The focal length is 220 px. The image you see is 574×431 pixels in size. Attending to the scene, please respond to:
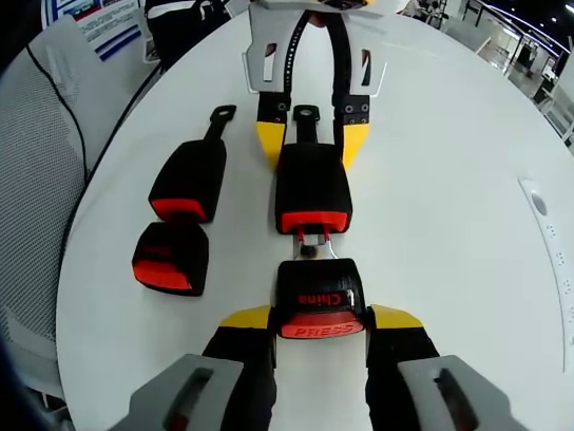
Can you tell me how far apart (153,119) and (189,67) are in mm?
193

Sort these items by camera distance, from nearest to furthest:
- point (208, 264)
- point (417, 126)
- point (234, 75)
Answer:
point (208, 264) < point (417, 126) < point (234, 75)

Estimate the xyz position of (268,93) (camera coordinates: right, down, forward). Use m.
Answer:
(-0.015, -0.083, 0.138)

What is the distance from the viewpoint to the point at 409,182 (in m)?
0.187

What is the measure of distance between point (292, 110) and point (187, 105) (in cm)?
15.6

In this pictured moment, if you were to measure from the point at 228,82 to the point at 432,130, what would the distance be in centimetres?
30.0

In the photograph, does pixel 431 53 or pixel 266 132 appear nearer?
pixel 266 132

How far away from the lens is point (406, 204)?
17.5 centimetres

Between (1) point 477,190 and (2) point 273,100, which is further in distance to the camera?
(1) point 477,190

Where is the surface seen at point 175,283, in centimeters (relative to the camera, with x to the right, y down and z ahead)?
(-7.2, 4.2, 12.5)

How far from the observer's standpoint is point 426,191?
7.14 inches

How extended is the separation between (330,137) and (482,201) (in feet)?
0.606

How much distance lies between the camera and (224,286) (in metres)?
0.144

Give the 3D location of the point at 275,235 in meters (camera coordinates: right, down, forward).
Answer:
(-0.008, 0.014, 0.164)

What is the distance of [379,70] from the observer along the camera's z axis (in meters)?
0.126

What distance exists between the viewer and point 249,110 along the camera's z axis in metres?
0.247

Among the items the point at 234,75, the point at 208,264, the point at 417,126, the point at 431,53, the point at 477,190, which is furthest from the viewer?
the point at 431,53

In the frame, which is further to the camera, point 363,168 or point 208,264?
point 363,168

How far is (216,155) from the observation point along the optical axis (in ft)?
0.572

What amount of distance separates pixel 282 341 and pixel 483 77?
817 millimetres

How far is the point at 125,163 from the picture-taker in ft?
0.703

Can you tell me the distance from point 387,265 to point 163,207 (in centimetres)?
17.1

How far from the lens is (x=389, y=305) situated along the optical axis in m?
0.133
